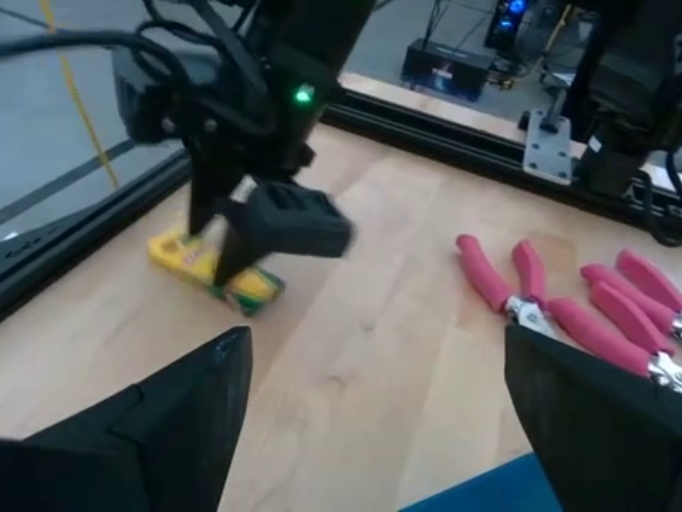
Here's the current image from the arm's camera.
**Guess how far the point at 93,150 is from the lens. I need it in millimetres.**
Around 1961 millimetres.

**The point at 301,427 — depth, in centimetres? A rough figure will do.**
Around 26 centimetres.

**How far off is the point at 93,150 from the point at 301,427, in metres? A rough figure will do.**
Around 2.08 metres.

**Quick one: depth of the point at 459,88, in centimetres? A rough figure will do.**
Around 301 centimetres.

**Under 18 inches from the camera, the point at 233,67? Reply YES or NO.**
YES.

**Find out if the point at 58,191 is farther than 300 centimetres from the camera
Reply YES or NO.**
NO.

